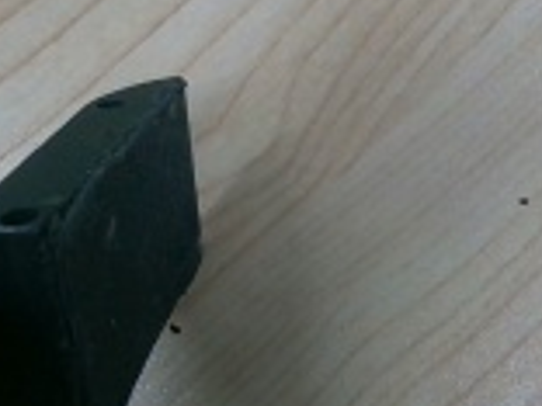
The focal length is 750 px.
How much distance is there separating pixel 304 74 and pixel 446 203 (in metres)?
0.029

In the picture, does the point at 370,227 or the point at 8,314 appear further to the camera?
the point at 370,227

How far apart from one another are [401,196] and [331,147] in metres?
0.012

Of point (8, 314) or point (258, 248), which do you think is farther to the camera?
point (258, 248)

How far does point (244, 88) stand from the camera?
113mm

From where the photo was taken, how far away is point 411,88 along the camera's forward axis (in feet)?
0.357

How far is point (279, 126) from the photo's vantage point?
0.110 meters

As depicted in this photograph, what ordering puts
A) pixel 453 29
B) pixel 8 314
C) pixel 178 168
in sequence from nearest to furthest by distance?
1. pixel 8 314
2. pixel 178 168
3. pixel 453 29

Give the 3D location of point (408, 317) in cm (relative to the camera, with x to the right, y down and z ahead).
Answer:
(1.8, 1.5, 9.7)

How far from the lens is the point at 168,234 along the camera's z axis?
8.7cm

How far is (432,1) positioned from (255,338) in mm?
57

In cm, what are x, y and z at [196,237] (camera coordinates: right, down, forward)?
(-0.9, 0.4, 10.2)

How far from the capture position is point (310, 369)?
96mm

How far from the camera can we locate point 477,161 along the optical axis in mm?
103

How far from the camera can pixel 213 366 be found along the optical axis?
98 millimetres

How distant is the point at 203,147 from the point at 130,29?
0.078ft

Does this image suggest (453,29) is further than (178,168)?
Yes

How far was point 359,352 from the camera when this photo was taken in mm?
96

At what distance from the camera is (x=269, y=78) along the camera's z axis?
0.113 m

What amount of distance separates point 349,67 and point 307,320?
0.038 metres

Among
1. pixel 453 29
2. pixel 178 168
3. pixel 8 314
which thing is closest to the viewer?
pixel 8 314

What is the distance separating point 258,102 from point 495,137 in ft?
0.114

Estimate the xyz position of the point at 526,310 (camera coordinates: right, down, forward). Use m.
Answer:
(0.033, 0.014, 0.095)
